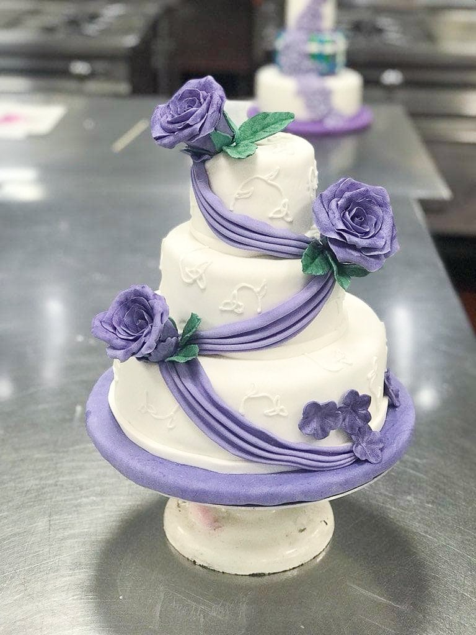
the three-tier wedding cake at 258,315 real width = 0.25m
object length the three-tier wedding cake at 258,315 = 0.39m
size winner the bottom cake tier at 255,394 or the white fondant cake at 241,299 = the white fondant cake
